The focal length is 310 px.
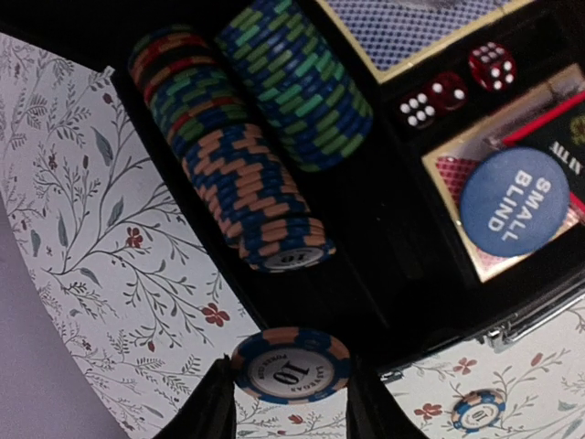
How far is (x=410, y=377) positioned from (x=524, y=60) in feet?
0.611

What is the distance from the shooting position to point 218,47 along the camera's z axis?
0.121 meters

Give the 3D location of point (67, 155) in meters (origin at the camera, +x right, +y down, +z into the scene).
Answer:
(-0.172, -0.046, 0.196)

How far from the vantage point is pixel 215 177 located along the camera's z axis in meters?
0.120

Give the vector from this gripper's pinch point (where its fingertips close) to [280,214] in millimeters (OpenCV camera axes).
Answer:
(-4, -52, 29)

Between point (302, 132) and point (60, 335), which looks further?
point (60, 335)

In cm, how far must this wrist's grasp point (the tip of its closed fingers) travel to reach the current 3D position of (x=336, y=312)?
6.7

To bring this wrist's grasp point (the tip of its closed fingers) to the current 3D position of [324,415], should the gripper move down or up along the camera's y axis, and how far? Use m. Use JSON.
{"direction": "down", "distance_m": 0.094}

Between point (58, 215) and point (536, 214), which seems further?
point (58, 215)

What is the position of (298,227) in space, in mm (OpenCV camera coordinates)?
(3, 5, 125)

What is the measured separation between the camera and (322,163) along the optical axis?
11.3 centimetres

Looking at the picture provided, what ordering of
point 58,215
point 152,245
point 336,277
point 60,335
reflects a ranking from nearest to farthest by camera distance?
1. point 336,277
2. point 152,245
3. point 58,215
4. point 60,335

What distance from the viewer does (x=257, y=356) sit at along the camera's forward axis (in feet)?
0.289

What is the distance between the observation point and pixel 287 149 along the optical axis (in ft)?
0.402

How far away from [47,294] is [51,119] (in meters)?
0.183

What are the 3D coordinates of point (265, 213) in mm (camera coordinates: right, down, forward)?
(-9, -1, 121)

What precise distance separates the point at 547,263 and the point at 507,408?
13.6cm

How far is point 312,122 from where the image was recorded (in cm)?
10.9

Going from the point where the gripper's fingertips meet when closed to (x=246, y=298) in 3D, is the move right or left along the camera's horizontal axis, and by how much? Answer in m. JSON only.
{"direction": "left", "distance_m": 0.021}

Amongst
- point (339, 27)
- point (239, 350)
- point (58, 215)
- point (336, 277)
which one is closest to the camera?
point (239, 350)

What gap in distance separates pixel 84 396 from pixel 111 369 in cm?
11.5

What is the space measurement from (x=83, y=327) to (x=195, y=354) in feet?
0.446

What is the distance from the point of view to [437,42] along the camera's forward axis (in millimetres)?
102

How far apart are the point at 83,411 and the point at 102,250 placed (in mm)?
266

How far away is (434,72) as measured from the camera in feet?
0.361

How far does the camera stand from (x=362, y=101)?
0.362 feet

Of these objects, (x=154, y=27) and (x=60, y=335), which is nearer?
(x=154, y=27)
